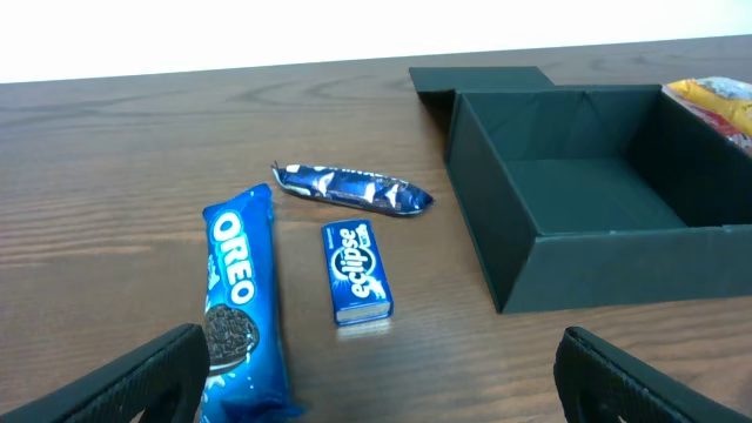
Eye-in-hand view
- Pick the item nearer the photo's right edge: the Oreo pack at x=241, y=299 or the blue wrapped bar?
A. the Oreo pack B. the blue wrapped bar
- B
- Told to pick the object farther left in the photo, which should the robot choose: the Oreo pack at x=241, y=299 or the Eclipse pack at x=358, y=270?
A. the Eclipse pack B. the Oreo pack
- B
- Is the container at x=588, y=200's pixel x-coordinate less than half the image width?
A. yes B. no
- B
- With a dark bar growing down from the image's top, would the Eclipse pack at x=358, y=270 stay uncovered longer than the blue wrapped bar?
A. no B. yes
- B
- Under the rule 'ignore the blue wrapped bar unless it is the nearer of it and the Oreo pack at x=241, y=299 to the lens', is the blue wrapped bar ignored?
A. no B. yes
- B
- Which of the Oreo pack at x=241, y=299 or the blue wrapped bar could a straight wire from the camera reach using the shorter length?
A. the Oreo pack B. the blue wrapped bar
- A
